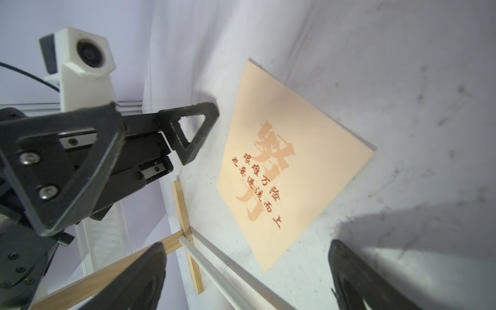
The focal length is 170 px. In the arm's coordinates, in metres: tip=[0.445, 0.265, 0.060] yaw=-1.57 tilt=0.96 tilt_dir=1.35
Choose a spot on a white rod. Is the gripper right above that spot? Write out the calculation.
White rod: pixel (228, 289)
Where the gripper would land: (297, 220)
Gap right in the picture ~ -0.066 m
Gap up in the picture ~ -0.116 m
Picture right, in the arm's axes = (cos(yaw), sin(yaw)) = (cos(-1.57), sin(-1.57)) = (0.001, -1.000)
Picture up, in the arm's axes = (-sin(yaw), cos(yaw)) = (1.000, 0.001)
Move = gap right * picture right + gap up * picture up = -0.066 * (0.001, -1.000) + (-0.116) * (1.000, 0.001) = (-0.116, 0.066) m
Target = tip + move = (0.445, 0.265) + (-0.116, 0.066) = (0.329, 0.331) m
Length of the move = sqrt((-0.116)**2 + 0.066**2) = 0.133 m
Lined up (within 0.02 m)? 0.133 >= 0.02, so no
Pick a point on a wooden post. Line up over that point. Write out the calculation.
Wooden post: pixel (176, 185)
Where the gripper would land: (297, 220)
Gap right in the picture ~ -0.285 m
Gap up in the picture ~ -0.087 m (as if seen from straight overhead; perspective puts the point's pixel above the landing spot)
Picture right, in the arm's axes = (cos(yaw), sin(yaw)) = (cos(-1.57), sin(-1.57)) = (0.001, -1.000)
Picture up, in the arm's axes = (-sin(yaw), cos(yaw)) = (1.000, 0.001)
Move = gap right * picture right + gap up * picture up = -0.285 * (0.001, -1.000) + (-0.087) * (1.000, 0.001) = (-0.087, 0.285) m
Target = tip + move = (0.445, 0.265) + (-0.087, 0.285) = (0.358, 0.550) m
Length of the move = sqrt((-0.087)**2 + 0.285**2) = 0.298 m
Lined up to begin with (within 0.02 m)? 0.298 >= 0.02, so no
